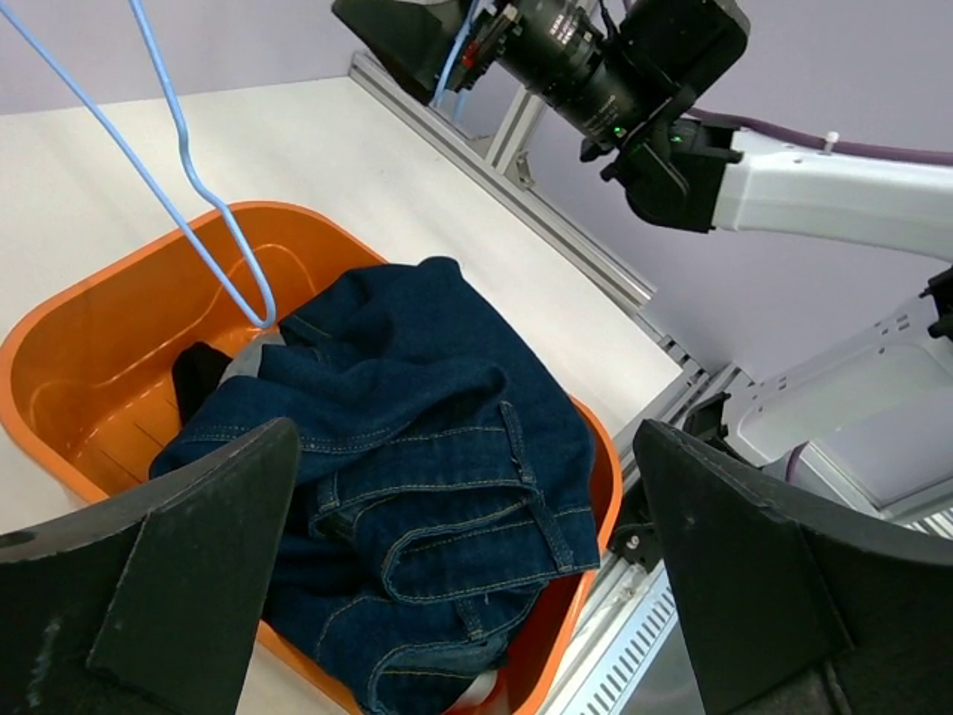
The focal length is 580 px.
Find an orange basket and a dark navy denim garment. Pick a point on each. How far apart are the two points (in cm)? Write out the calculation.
Orange basket: at (87, 398), depth: about 42.5 cm
Dark navy denim garment: at (441, 502), depth: about 34.0 cm
Offset across the image: about 27.3 cm
Depth offset = 42.5 - 34.0 = 8.5 cm
Distance = sqrt(offset across the image^2 + depth offset^2) = sqrt(27.3^2 + 8.5^2) = 28.6 cm
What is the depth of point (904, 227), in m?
0.370
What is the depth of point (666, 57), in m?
0.359
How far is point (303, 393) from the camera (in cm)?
36.0
